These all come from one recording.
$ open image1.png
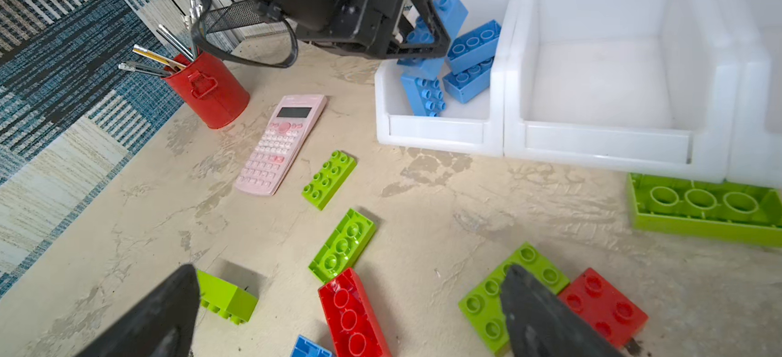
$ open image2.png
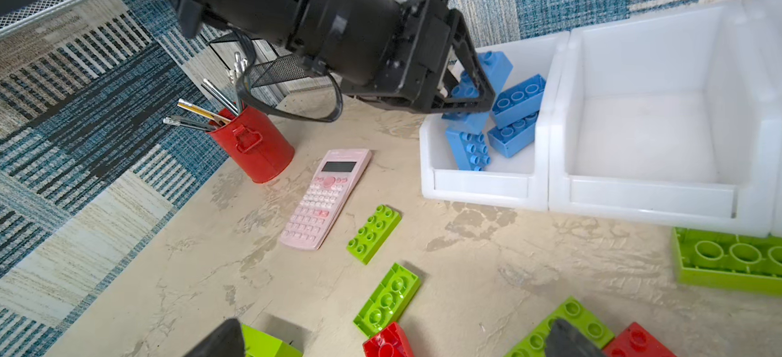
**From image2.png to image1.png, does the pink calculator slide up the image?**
yes

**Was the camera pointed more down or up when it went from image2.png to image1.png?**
down

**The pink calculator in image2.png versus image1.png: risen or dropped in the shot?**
dropped

